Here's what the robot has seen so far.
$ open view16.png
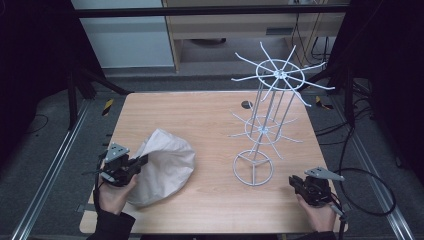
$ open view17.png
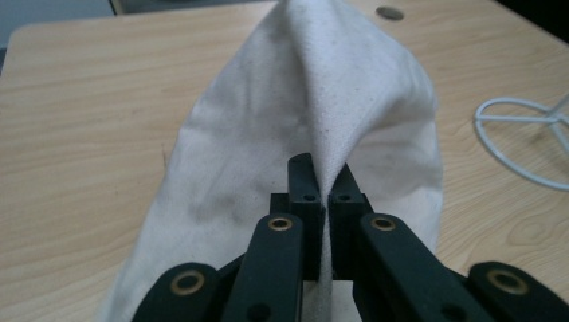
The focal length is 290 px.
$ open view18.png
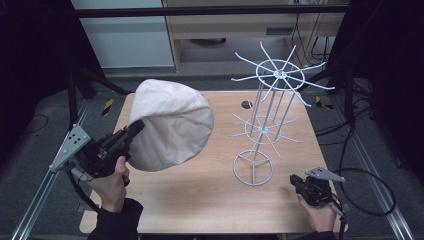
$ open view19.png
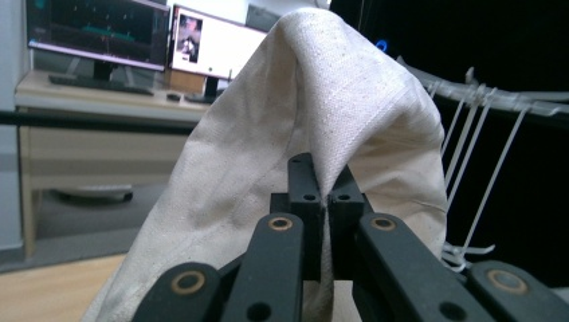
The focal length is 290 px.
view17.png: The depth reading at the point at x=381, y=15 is 489 millimetres.
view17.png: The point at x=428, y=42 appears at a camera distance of 449 millimetres.
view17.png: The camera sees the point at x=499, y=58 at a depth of 439 millimetres.
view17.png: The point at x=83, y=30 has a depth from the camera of 387 millimetres.
